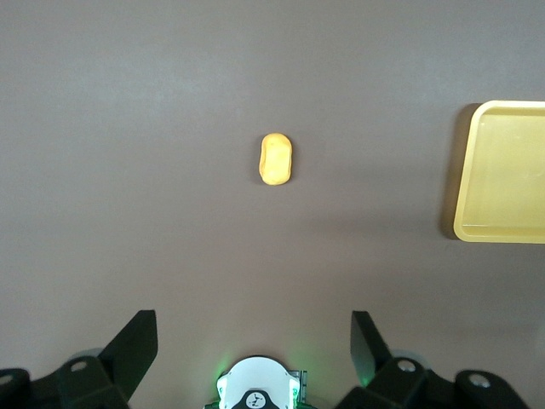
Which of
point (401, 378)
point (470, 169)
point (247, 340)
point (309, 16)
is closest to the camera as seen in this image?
point (401, 378)

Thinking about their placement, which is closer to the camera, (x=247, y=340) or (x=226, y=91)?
(x=226, y=91)

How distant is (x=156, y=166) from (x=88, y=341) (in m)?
0.433

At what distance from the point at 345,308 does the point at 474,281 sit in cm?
26.8

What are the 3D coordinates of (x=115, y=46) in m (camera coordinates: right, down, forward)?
(-0.282, -0.285, 0.577)

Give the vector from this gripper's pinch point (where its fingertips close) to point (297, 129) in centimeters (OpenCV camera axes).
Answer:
(5.2, -20.6, 44.3)

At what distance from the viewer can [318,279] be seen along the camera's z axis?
677mm

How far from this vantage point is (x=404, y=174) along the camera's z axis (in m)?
0.620

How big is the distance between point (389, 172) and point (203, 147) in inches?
13.92

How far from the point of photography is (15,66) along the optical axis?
1.932 feet

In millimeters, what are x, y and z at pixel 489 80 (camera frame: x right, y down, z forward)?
(377, -225, 576)

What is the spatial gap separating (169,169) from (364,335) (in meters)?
0.569

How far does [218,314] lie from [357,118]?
487 mm

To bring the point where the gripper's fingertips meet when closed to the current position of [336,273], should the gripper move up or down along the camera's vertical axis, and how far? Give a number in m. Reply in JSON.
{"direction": "down", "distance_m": 0.072}

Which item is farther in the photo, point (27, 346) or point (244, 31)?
point (27, 346)

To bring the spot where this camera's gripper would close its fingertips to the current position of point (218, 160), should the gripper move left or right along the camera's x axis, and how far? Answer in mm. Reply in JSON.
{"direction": "left", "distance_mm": 97}

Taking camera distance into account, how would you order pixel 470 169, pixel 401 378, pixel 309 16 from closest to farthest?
pixel 401 378
pixel 309 16
pixel 470 169

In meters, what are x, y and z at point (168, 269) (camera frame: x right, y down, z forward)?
(-0.221, 0.127, 0.681)

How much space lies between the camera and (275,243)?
2.168ft

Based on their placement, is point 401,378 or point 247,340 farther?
point 247,340

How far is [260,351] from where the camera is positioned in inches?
28.47

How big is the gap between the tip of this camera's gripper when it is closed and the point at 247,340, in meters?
0.599

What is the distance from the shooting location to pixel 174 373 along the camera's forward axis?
74.4cm

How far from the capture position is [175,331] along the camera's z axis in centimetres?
71.6

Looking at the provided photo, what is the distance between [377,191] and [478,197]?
0.193 m

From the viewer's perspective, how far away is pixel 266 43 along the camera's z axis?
1.874 feet

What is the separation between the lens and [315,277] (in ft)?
2.218
